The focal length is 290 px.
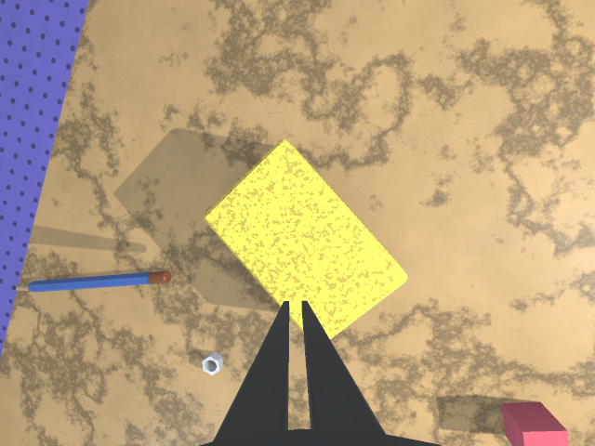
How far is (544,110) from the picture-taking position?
16.4cm

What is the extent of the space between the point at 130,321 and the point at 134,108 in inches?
6.28

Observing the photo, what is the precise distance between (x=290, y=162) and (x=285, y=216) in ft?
0.096

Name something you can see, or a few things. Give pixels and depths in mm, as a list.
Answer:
- sponge [304,242]: 154 mm
- nut [209,366]: 213 mm
- block [533,426]: 166 mm
- pencil [98,282]: 213 mm

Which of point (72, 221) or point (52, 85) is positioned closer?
point (72, 221)

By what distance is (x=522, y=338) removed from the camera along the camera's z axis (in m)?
0.179

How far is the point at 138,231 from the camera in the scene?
0.213 metres

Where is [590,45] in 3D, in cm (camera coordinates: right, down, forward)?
(16.1, -9.8, 15.7)

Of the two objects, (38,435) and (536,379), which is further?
(38,435)

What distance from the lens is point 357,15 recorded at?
0.174 metres

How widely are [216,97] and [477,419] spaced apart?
0.907 feet

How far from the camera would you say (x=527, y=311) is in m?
0.177

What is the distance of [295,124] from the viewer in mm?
187

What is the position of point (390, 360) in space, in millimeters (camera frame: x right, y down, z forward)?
(63, 94, 194)

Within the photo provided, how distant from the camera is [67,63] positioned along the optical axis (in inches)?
35.57

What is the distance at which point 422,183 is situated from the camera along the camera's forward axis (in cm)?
17.9

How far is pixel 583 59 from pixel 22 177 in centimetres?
136.7

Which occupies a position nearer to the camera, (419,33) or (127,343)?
(419,33)
